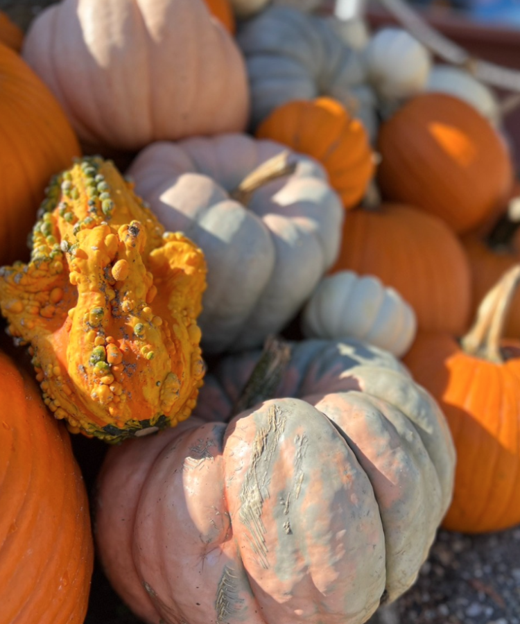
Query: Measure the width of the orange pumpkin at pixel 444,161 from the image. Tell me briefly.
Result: From the image, the width of the orange pumpkin at pixel 444,161 is estimated at 18.9cm.
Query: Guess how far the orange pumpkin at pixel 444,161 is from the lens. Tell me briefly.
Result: The distance between the lens and the orange pumpkin at pixel 444,161 is 122.2cm.
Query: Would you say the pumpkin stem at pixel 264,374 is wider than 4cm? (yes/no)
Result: No
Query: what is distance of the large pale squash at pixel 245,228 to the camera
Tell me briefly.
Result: The large pale squash at pixel 245,228 appears at a camera distance of 85.8cm.
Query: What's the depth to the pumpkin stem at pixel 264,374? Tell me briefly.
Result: From where the picture was taken, the pumpkin stem at pixel 264,374 is about 82.9cm away.
